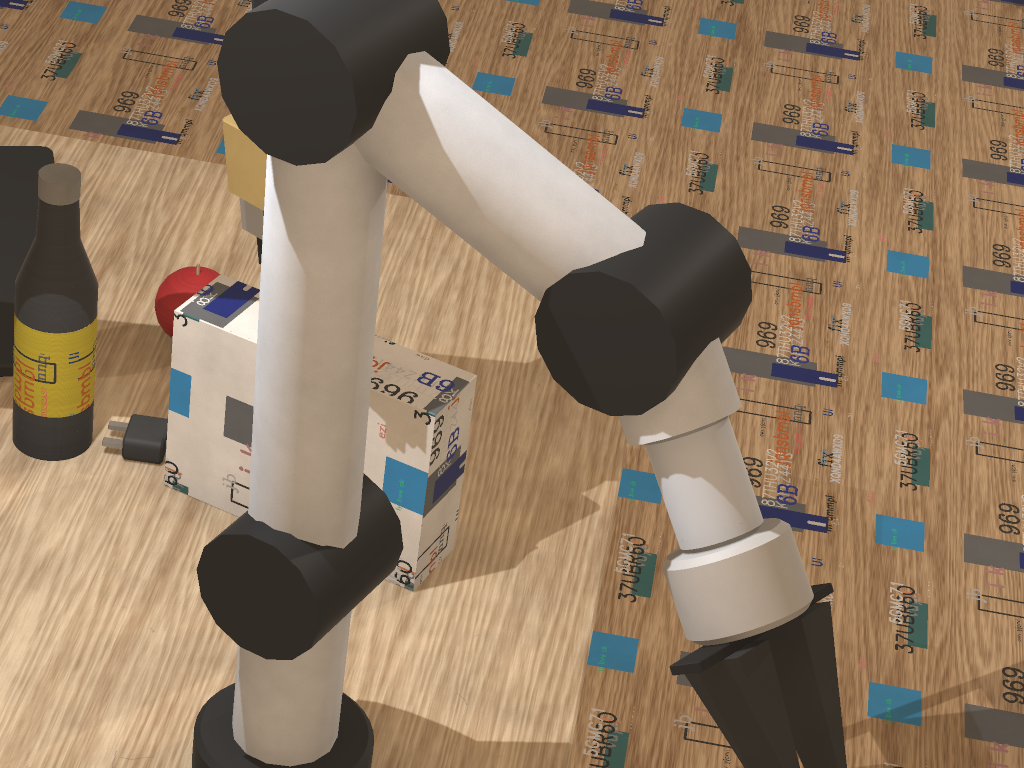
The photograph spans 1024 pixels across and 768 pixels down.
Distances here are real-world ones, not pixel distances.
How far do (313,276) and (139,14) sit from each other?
2502mm

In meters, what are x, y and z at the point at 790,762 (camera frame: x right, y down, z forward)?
(0.157, 0.213, 1.485)

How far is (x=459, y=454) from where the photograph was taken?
188.3 cm

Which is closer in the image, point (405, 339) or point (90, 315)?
point (90, 315)

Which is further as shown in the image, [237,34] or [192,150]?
[192,150]

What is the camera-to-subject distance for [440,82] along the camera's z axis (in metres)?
1.43

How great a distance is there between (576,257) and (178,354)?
0.53m

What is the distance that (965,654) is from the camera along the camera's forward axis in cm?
288.5

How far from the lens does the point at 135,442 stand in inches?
77.76

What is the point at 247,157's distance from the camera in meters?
1.69

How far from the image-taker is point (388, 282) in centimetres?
223.7

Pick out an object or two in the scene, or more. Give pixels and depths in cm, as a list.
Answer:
- bottle [55, 327]: 190.8 cm

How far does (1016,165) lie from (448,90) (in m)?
2.53

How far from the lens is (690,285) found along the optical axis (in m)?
1.45

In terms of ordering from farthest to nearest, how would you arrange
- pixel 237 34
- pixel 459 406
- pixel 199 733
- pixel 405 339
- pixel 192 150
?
pixel 192 150 → pixel 405 339 → pixel 459 406 → pixel 199 733 → pixel 237 34

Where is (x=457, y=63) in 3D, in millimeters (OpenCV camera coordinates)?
(-80, -472, 3887)

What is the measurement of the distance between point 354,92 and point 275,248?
0.14 meters

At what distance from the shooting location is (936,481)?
10.336 feet
